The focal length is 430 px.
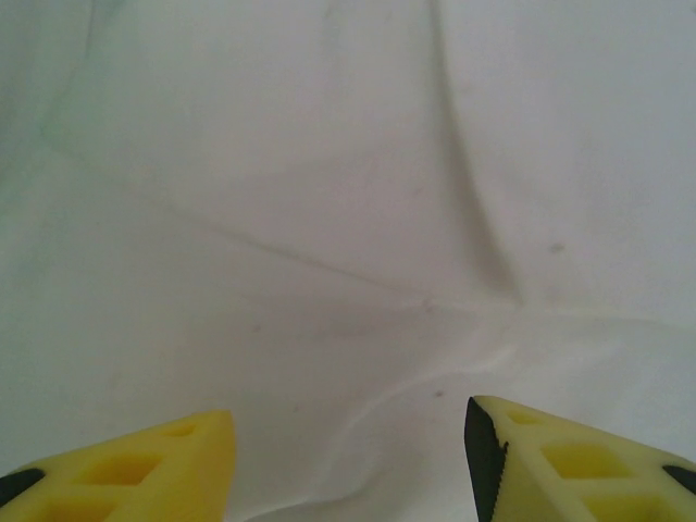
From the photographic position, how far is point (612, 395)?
0.126 m

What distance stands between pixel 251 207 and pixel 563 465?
0.096 metres

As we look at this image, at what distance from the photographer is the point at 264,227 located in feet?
0.406

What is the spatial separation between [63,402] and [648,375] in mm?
175

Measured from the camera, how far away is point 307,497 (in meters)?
0.129

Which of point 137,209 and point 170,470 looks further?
point 137,209

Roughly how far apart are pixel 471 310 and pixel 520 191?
0.037 metres

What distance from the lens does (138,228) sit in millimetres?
124

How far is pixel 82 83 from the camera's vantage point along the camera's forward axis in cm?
12.1

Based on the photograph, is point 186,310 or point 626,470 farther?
point 186,310

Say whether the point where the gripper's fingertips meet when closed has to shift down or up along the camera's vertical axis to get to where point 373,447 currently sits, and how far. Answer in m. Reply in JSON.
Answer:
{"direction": "down", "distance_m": 0.021}

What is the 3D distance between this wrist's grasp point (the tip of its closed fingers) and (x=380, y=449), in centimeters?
4.2

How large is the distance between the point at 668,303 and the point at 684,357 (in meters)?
0.017

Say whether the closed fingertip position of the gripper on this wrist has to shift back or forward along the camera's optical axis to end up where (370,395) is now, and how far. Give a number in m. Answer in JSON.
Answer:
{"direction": "forward", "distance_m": 0.033}

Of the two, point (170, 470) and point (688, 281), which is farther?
point (688, 281)

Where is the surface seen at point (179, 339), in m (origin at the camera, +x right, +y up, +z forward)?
(-0.048, -0.023, 0.126)

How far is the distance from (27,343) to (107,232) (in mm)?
41

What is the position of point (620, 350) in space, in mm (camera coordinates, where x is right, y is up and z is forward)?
(82, -26, 126)

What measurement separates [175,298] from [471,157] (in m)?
0.095

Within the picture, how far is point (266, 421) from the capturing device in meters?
0.127

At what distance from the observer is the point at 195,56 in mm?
121

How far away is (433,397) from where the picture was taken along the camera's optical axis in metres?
0.127

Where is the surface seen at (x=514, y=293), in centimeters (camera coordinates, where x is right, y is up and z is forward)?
(5.0, -0.9, 12.5)

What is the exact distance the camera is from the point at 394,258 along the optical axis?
4.89 inches

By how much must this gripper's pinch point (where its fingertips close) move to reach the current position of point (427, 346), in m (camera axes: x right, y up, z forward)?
(0.024, 0.010, 0.032)
